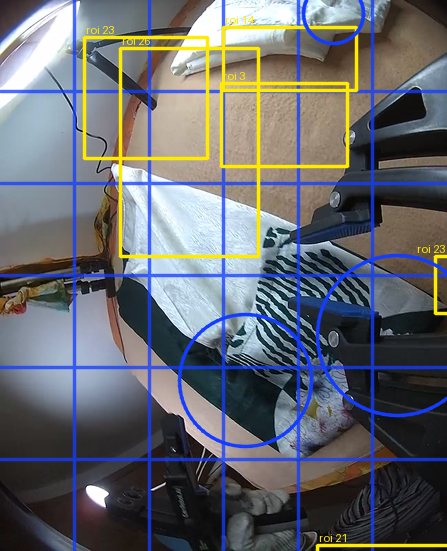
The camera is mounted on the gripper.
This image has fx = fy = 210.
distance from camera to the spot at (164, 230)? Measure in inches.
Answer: 9.8
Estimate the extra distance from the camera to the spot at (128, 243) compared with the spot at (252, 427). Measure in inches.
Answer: 4.0
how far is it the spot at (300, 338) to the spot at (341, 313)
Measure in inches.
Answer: 3.4
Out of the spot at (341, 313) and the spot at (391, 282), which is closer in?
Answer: spot at (341, 313)
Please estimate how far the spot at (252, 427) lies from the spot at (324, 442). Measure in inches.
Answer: 3.9
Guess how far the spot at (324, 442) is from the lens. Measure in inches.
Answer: 6.0
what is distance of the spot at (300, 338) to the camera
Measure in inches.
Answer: 6.1
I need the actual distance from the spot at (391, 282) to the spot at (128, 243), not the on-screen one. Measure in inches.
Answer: 14.0
